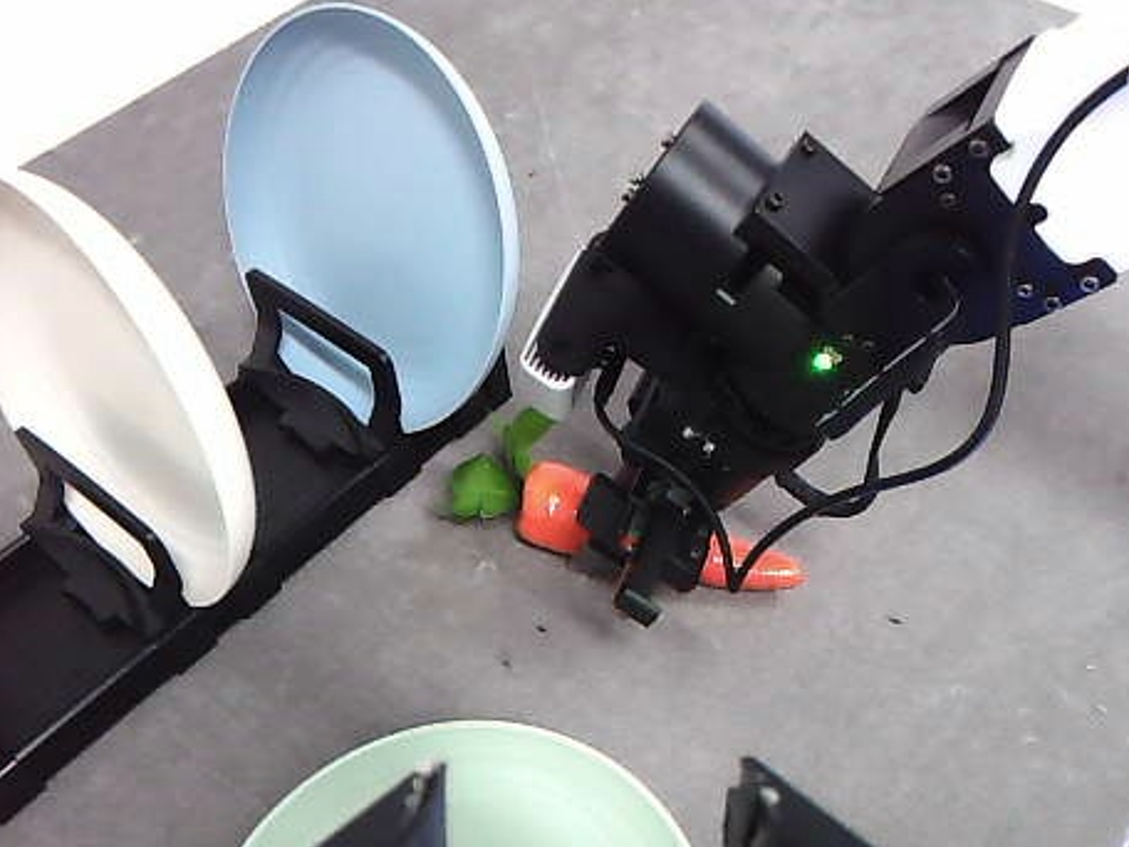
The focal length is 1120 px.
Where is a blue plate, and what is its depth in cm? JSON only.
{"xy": [377, 211], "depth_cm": 55.8}
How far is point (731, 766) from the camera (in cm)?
49.2
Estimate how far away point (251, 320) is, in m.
0.669
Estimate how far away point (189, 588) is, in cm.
51.8
